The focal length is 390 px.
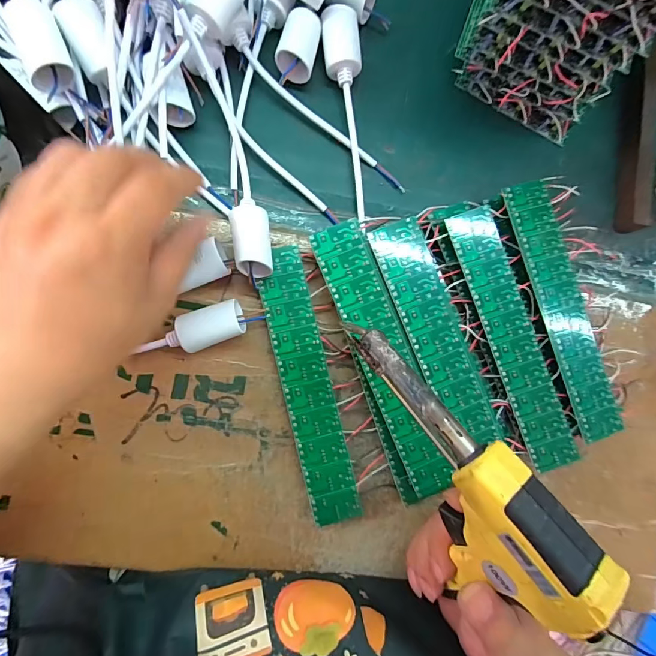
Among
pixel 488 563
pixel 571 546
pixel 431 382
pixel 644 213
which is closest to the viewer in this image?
pixel 571 546

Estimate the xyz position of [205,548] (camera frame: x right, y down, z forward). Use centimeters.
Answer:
(-8.9, 16.0, 28.6)

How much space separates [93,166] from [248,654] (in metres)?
0.28

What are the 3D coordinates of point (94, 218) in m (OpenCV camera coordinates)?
(-0.102, -0.048, 0.173)

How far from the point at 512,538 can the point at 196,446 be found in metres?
0.21

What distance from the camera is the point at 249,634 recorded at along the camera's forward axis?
240 mm

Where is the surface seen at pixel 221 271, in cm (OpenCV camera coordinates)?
(-7.5, -4.0, 27.6)

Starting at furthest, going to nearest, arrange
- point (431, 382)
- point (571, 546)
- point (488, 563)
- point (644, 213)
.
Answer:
point (644, 213) → point (431, 382) → point (488, 563) → point (571, 546)

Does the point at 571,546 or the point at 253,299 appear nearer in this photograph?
the point at 571,546

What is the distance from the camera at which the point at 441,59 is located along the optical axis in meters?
0.34

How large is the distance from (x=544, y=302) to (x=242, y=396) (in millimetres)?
242

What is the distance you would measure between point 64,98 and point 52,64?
0.03m

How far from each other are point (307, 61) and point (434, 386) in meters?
0.26

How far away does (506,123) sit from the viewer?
348 mm

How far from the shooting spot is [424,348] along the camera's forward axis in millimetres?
284

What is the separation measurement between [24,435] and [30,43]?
0.24 m

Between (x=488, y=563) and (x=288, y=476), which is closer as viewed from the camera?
(x=488, y=563)

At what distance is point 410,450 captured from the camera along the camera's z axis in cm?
28.4

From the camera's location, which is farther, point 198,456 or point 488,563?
point 198,456

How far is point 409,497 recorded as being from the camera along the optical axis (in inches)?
11.38

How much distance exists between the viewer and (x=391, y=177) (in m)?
0.33

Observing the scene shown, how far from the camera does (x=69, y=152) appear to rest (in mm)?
189

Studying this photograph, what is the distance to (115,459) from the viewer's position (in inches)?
11.03
